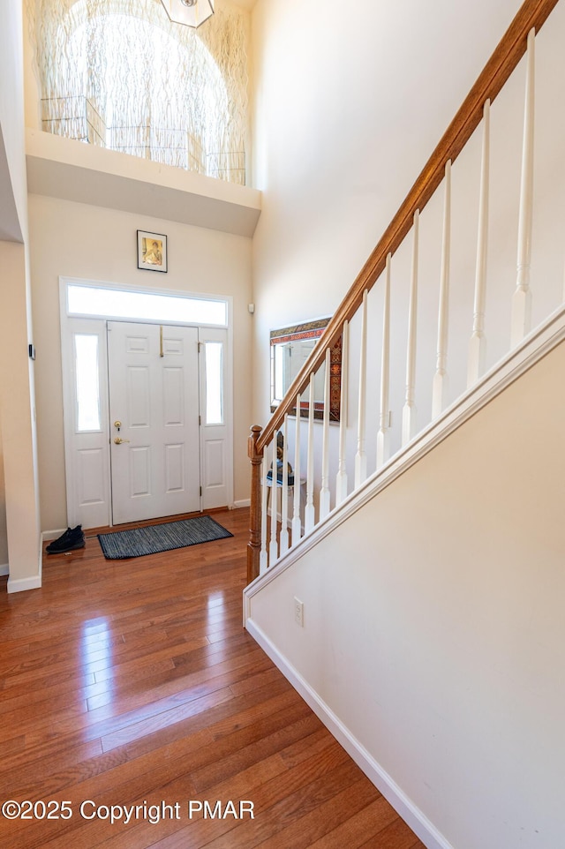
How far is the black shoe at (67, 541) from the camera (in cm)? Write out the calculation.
Edges: (45, 548), (84, 537)
Actual span parallel to the image plane ≈ 36.1 cm
Apparent span = sqrt((84 - 45)^2 + (548 - 537)^2) = 41 px
Focal length ≈ 390 px
Depth = focal length * actual span / apparent span = 390 * 36.1 / 41 = 343.4 cm
